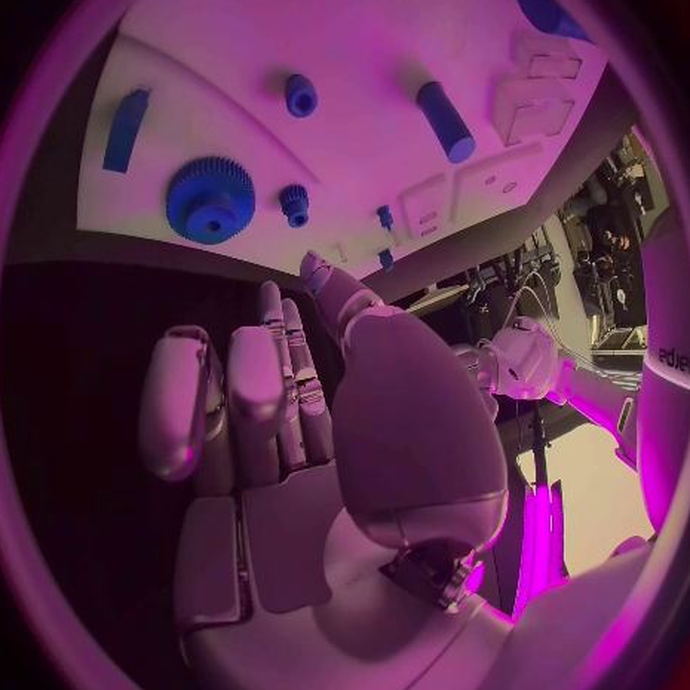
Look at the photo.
how much further back is the surface at <475, 209> compared to the blue gear at pixel <209, 199>
Don't use digits.

Thirteen centimetres

Which one is deeper in the image, the surface at <502, 270> or the surface at <468, 171>?

The surface at <502, 270>

In terms of distance to the camera, which is greater: the surface at <447, 218> or the surface at <439, 325>?

The surface at <439, 325>

How far do you reckon the blue gear at pixel <209, 199> is from the surface at <447, 218>? Don't use digits.

Twenty-seven centimetres

